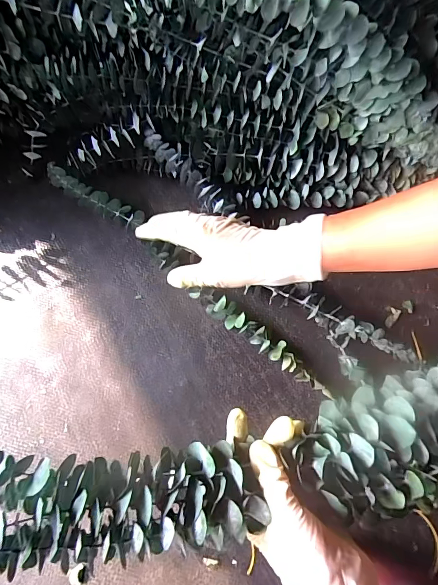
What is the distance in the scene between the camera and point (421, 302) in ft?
1.632

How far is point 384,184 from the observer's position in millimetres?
505

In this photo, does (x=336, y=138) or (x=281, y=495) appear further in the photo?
(x=336, y=138)

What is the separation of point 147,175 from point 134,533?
452 mm

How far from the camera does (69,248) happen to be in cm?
51.1

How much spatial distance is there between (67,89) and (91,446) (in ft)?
1.499

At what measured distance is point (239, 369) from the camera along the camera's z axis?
1.536 ft

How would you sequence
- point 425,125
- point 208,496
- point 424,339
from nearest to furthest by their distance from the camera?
point 208,496
point 425,125
point 424,339

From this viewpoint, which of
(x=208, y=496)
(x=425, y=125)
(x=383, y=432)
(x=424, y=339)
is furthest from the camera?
(x=424, y=339)

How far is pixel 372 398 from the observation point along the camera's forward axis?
0.343 meters

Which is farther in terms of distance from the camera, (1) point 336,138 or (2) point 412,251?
(1) point 336,138

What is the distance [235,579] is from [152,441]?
6.87 inches

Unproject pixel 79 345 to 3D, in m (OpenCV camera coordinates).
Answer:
(-0.184, 0.069, 0.473)

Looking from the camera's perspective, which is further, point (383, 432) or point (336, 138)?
point (336, 138)

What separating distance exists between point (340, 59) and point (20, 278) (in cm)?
47.6

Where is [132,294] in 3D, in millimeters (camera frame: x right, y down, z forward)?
(-120, 2, 495)

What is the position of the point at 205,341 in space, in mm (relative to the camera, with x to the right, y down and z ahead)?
(-18, 64, 477)

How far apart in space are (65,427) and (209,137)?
430mm

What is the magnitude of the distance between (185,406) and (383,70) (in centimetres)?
43.6

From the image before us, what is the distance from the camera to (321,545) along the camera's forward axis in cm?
24.7

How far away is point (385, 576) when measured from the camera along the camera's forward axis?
1.153ft

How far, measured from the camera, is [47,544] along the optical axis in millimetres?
238

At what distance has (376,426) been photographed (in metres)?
0.305
